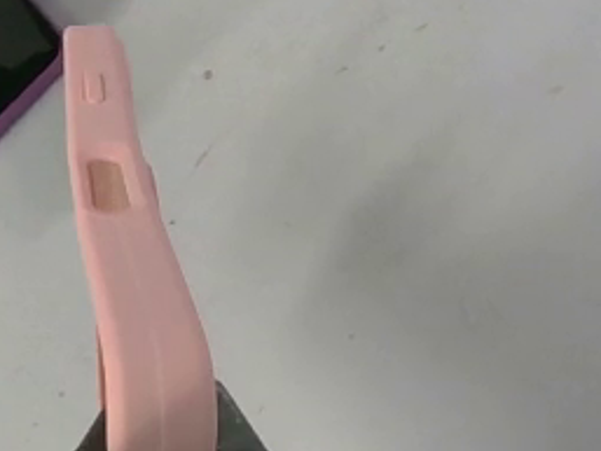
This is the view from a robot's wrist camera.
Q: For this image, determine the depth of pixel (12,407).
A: 0.361 metres
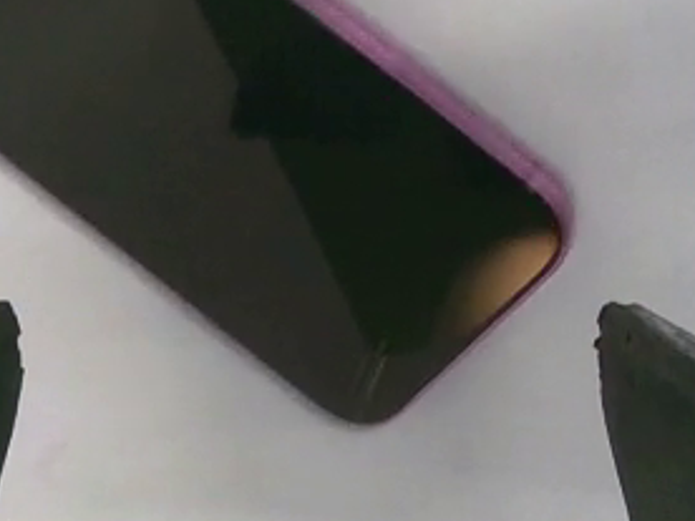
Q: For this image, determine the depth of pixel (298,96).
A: 0.177 metres
